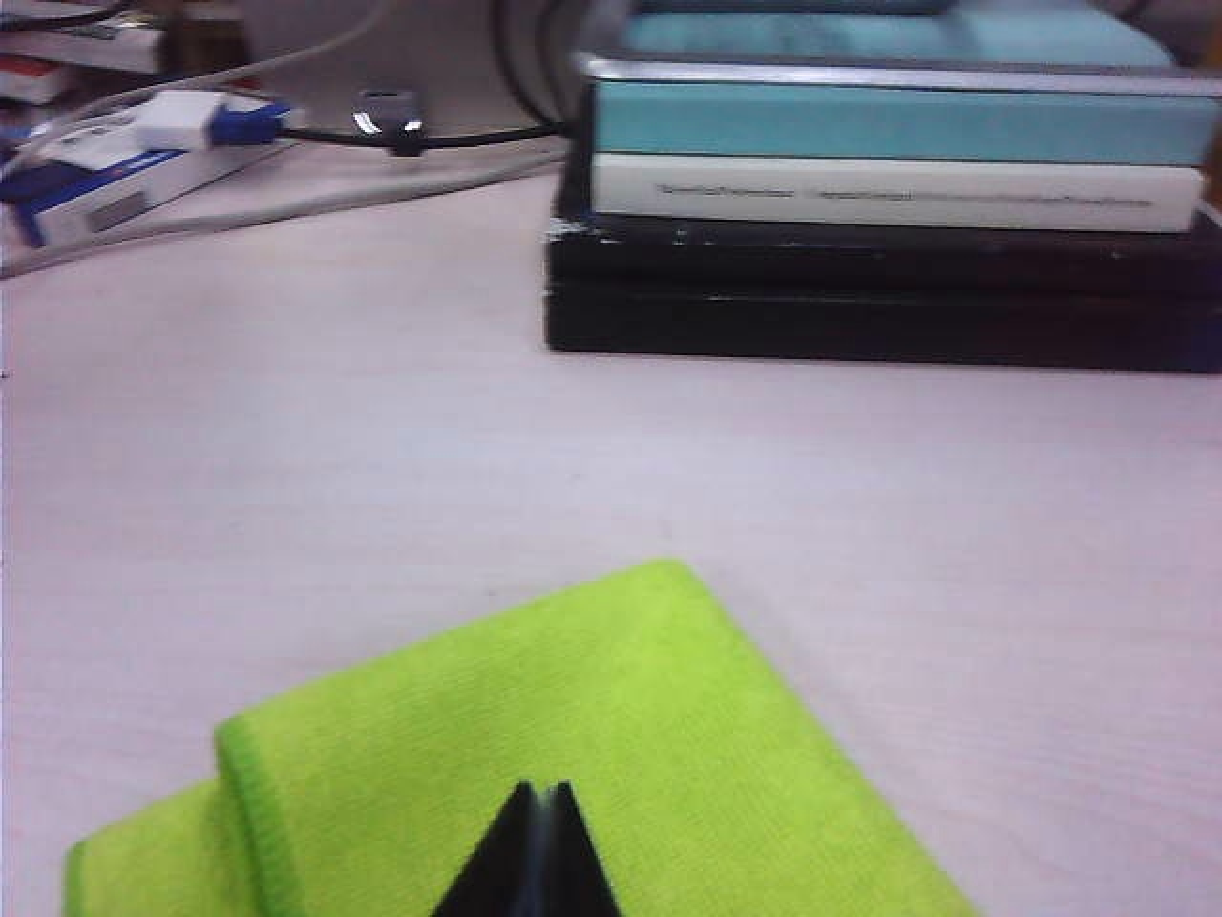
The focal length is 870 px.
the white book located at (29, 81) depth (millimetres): 593
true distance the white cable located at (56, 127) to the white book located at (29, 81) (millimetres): 56
